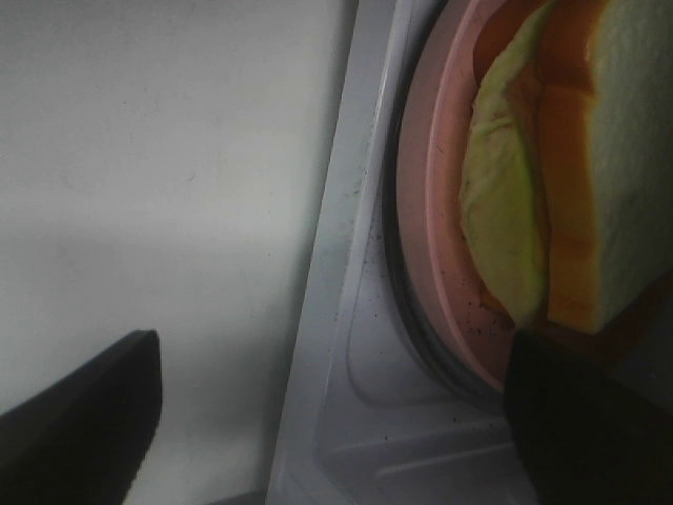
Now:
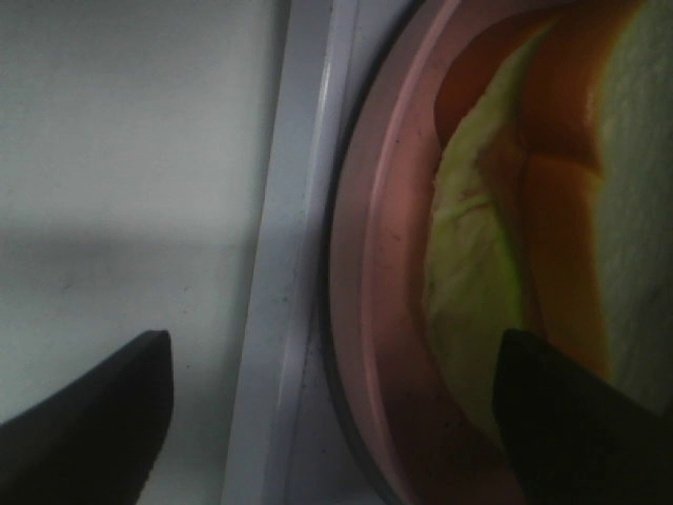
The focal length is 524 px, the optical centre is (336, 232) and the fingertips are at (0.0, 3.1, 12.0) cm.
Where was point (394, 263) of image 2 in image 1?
[439, 170]
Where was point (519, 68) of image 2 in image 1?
[539, 23]
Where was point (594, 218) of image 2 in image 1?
[589, 129]
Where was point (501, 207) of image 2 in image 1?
[521, 127]
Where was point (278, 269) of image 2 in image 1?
[349, 171]
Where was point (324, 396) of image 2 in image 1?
[382, 266]
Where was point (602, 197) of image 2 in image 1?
[595, 114]
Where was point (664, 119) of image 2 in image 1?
[642, 64]
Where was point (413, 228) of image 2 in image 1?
[454, 145]
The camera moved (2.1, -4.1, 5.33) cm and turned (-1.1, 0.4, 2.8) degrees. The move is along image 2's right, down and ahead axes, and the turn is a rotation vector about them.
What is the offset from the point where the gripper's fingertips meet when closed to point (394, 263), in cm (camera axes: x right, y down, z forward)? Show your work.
Same point in image 1: (439, 170)
Lens distortion: small
With the camera's turn undone = (439, 170) rotated by (1.1, -0.4, -2.8) degrees = (432, 155)
Parallax in y = 155 − 263 = -108 px
Pixels from centre = 155 − 232 = -77 px
Depth = (focal length × move down − pixels from centre × move ahead) ÷ parallax = (524 × (-4.1) − (-77) × 5.33) ÷ (-108) = (-2148.4 − (-410.41)) ÷ (-108) = -1737.99 ÷ (-108) = 16.1 cm
Right of the camera = (x − centre x) × depth ÷ focal length = (394 − 336) × 16.1 ÷ 524 = 1.8 cm
Down from the camera = (y − centre y) × depth ÷ focal length = (263 − 232) × 16.1 ÷ 524 = 1.0 cm
Offset = (right, down, depth) − fingertips = (1.8, 1.0, 16.1) − (0.0, 3.1, 12.0) = (1.8, -2.1, 4.1) cm
Between the fingers? no
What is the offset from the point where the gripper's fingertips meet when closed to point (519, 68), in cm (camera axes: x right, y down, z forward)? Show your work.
Same point in image 1: (539, 23)
Lens distortion: small
With the camera's turn undone = (539, 23) rotated by (1.1, -0.4, -2.8) degrees = (526, 2)
Parallax in y = 2 − 68 = -66 px
Pixels from centre = 2 − 232 = -230 px
Depth = (focal length × move down − pixels from centre × move ahead) ÷ parallax = (524 × (-4.1) − (-230) × 5.33) ÷ (-66) = (-2148.4 − (-1225.9)) ÷ (-66) = -922.5 ÷ (-66) = 14.0 cm
Right of the camera = (x − centre x) × depth ÷ focal length = (519 − 336) × 14.0 ÷ 524 = 4.9 cm
Down from the camera = (y − centre y) × depth ÷ focal length = (68 − 232) × 14.0 ÷ 524 = -4.4 cm
Offset = (right, down, depth) − fingertips = (4.9, -4.4, 14.0) − (0.0, 3.1, 12.0) = (4.9, -7.5, 2.0) cm
Between the fingers? no
